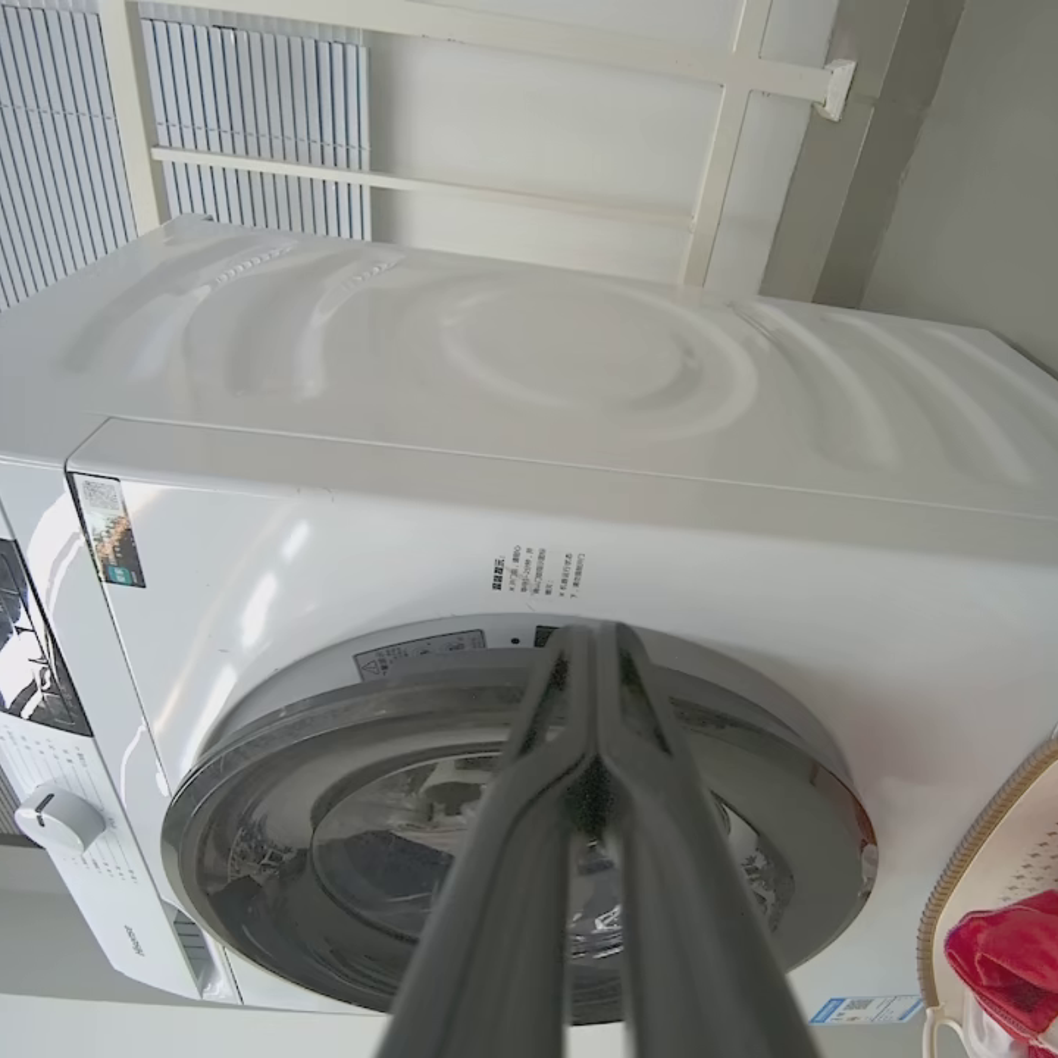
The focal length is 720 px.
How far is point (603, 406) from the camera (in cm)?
47.0
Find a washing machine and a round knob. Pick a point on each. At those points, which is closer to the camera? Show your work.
Washing machine: at (301, 460), depth ≈ 37.5 cm
Round knob: at (60, 820), depth ≈ 49.0 cm
Compare the depths: 37.5 < 49.0
Closer to the camera: washing machine
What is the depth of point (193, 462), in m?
0.36
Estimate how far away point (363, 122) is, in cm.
112.7
